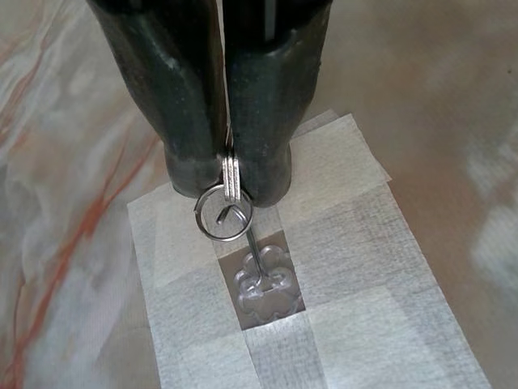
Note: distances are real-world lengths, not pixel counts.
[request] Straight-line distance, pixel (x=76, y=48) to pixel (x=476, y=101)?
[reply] 0.269 meters
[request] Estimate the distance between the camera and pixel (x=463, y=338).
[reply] 0.086 meters
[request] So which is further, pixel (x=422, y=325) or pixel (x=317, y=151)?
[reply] Pixel (x=317, y=151)
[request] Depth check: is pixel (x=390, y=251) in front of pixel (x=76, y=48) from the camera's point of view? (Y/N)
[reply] Y
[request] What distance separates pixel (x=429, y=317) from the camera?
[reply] 0.091 meters
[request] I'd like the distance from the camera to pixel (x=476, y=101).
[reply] 0.108 meters
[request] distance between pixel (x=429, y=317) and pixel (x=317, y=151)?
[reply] 0.065 meters
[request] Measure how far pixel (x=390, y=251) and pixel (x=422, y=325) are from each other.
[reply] 0.022 meters
